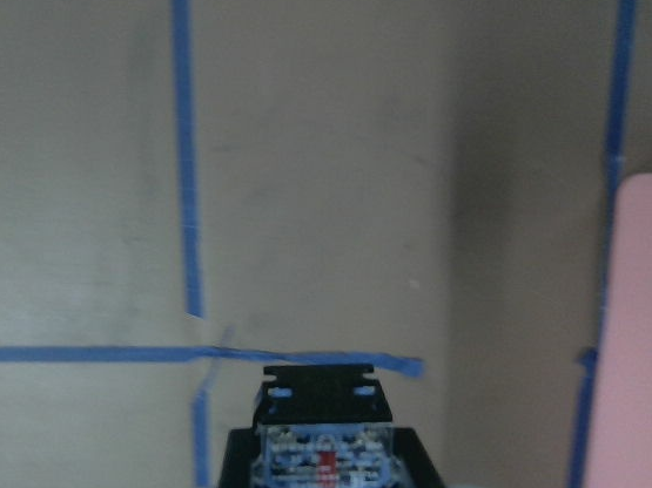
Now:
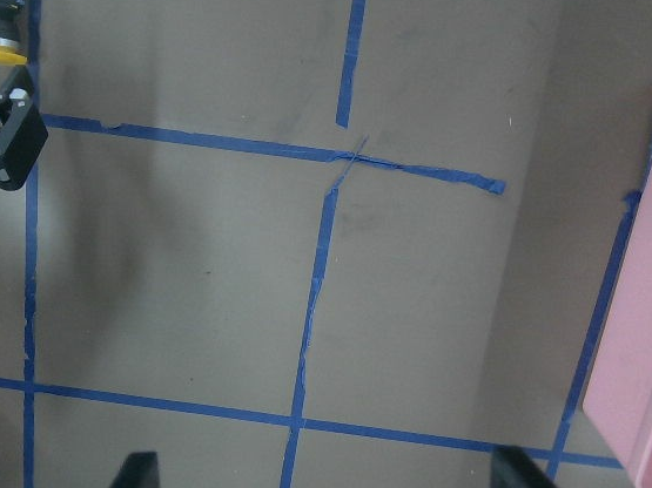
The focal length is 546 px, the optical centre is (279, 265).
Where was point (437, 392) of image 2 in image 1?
out of view
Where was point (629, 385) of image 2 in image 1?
out of view
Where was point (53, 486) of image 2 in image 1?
out of view
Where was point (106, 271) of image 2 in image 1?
out of view
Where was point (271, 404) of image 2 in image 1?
out of view
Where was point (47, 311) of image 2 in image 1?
out of view
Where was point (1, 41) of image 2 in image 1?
out of view
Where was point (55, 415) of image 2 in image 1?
out of view
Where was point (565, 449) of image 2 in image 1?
out of view
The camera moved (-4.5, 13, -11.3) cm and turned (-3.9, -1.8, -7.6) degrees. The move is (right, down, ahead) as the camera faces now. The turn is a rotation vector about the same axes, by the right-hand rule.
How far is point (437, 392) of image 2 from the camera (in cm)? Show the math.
Match in image 1: out of view, so can't triangulate
Depth by eye ≈ 47.9 cm
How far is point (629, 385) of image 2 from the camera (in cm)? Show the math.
Match in image 1: out of view, so can't triangulate
Depth by eye ≈ 40.7 cm
